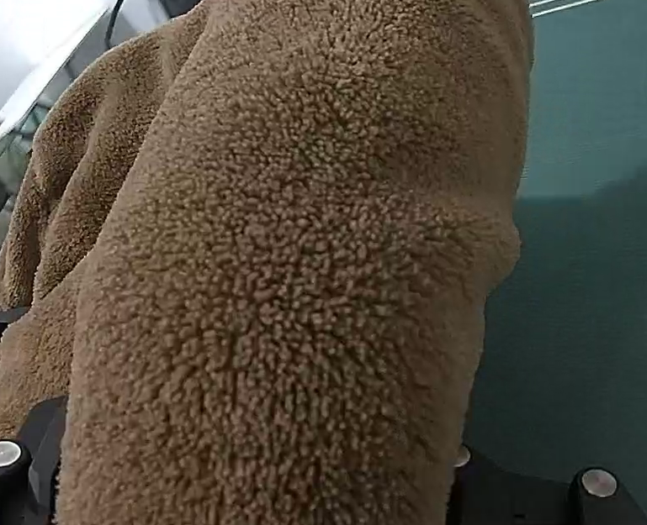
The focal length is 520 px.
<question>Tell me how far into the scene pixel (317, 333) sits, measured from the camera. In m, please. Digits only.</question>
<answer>0.063</answer>
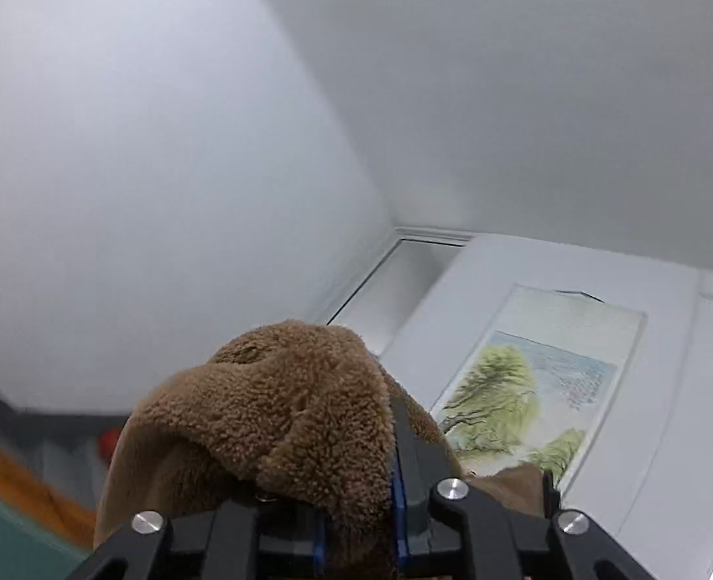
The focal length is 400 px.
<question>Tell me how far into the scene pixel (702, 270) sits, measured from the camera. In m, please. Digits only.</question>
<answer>1.571</answer>
